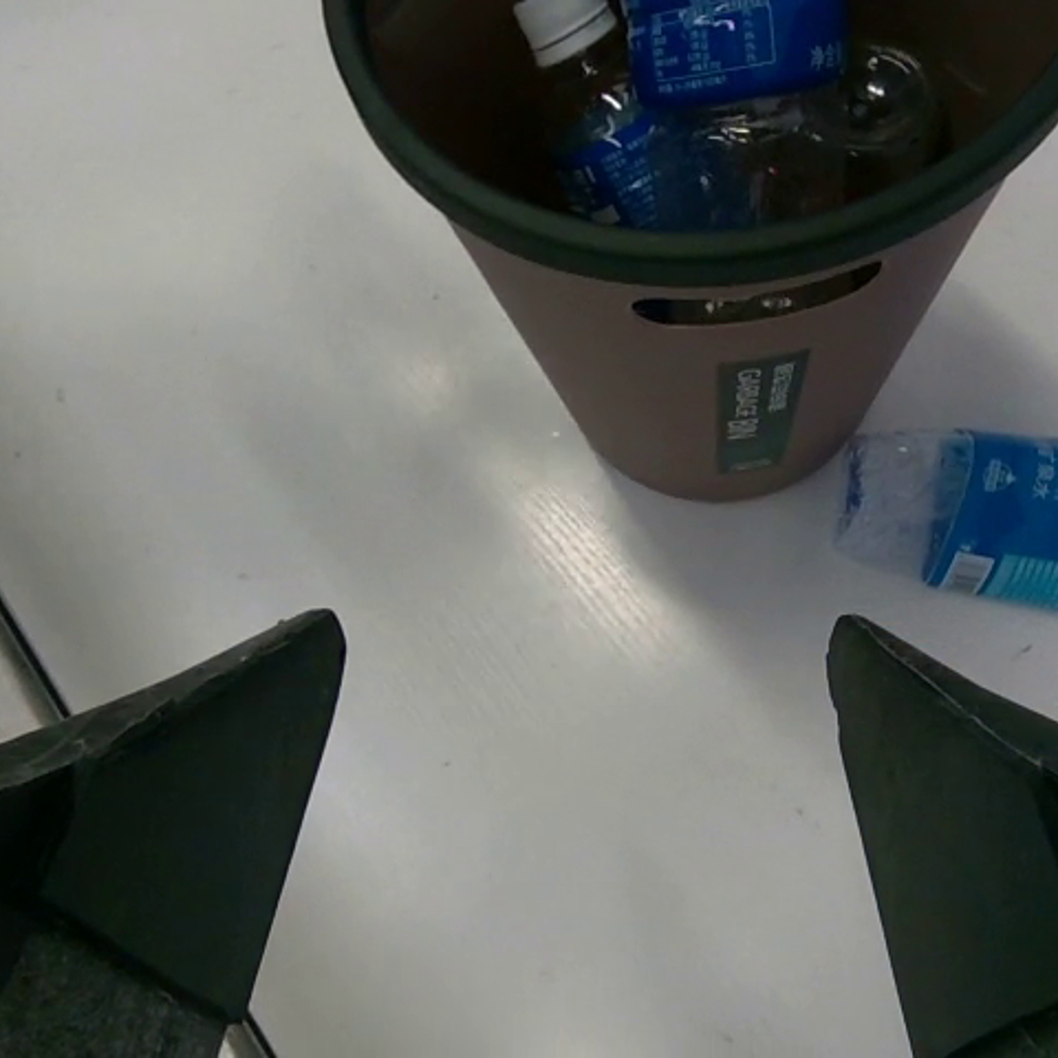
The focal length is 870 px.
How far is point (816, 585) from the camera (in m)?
0.405
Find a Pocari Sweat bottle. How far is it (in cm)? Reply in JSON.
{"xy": [1048, 523], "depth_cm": 35.5}
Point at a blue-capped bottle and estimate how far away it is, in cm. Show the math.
Location: (735, 76)
Endpoints: (655, 114), (843, 114)
Apparent span = 843 − 655 = 188 px
True span ≈ 5.7 cm
Depth = focal length × true span / apparent span = 870 × 5.7 / 188 = 26.4 cm
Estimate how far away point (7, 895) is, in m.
0.069
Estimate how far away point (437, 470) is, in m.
0.444
